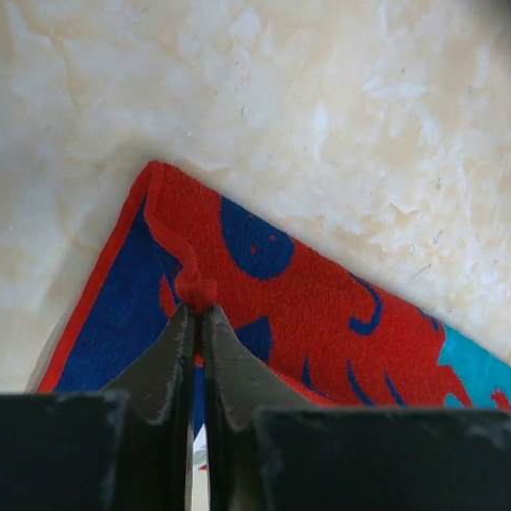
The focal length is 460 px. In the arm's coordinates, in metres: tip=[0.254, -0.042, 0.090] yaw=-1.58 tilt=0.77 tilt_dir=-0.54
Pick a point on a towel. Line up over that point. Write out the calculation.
Towel: pixel (343, 340)
Where the gripper would land: (127, 262)
Gap right in the image ~ 0.135 m
Gap up in the image ~ -0.062 m
Image right, in the arm's axes = (cos(yaw), sin(yaw)) = (cos(-1.58), sin(-1.58)) = (-0.009, -1.000)
Image up, in the arm's axes = (-sin(yaw), cos(yaw)) = (1.000, -0.009)
Move = gap right * image right + gap up * image up = 0.135 * (-0.009, -1.000) + (-0.062) * (1.000, -0.009) = (-0.063, -0.134) m
Target = tip + move = (0.254, -0.042) + (-0.063, -0.134) = (0.191, -0.176) m
Length of the move = sqrt((-0.063)**2 + (-0.134)**2) = 0.148 m
Lined up before the move (within 0.02 m)? 0.148 >= 0.02, so no
